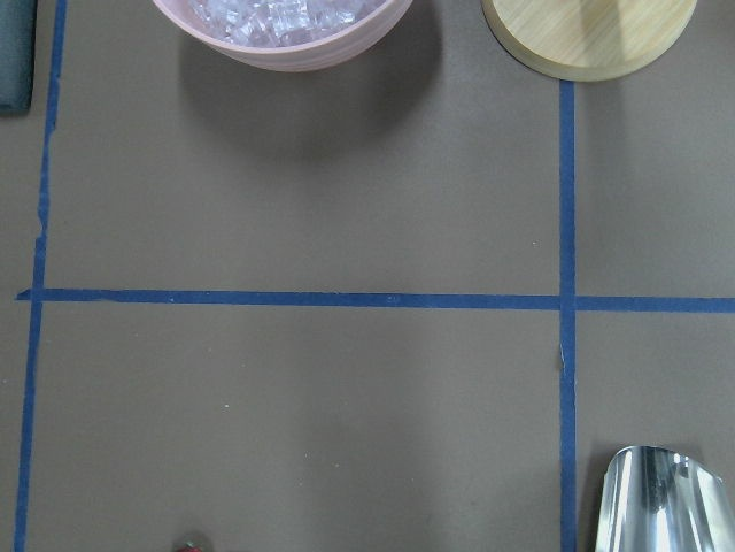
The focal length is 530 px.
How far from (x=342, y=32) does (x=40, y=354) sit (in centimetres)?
33.2

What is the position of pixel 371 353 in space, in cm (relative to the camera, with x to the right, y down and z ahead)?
(0.2, 5.7, 38.3)

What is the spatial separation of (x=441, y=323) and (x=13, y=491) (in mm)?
353

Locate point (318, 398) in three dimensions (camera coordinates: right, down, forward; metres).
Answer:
(-0.036, 0.090, 0.385)

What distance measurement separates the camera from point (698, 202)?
0.364 meters

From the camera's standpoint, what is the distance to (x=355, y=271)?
38.9cm

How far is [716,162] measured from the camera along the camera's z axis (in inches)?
14.38

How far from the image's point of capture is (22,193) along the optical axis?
16.81 inches

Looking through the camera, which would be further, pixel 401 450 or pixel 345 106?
pixel 345 106

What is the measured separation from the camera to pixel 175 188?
1.350 ft

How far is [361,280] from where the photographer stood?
0.388 metres

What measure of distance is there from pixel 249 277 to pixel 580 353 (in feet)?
0.797

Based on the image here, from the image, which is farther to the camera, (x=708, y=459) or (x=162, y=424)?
(x=162, y=424)

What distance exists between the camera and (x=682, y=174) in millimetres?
367

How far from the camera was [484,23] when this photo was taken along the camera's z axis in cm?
39.3

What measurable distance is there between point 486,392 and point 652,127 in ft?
0.722

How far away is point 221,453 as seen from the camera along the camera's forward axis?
0.390m

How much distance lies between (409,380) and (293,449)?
98 mm

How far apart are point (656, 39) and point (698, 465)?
28.5 centimetres

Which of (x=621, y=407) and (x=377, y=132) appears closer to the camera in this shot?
(x=621, y=407)

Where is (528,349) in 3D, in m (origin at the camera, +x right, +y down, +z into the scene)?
(0.111, 0.052, 0.370)
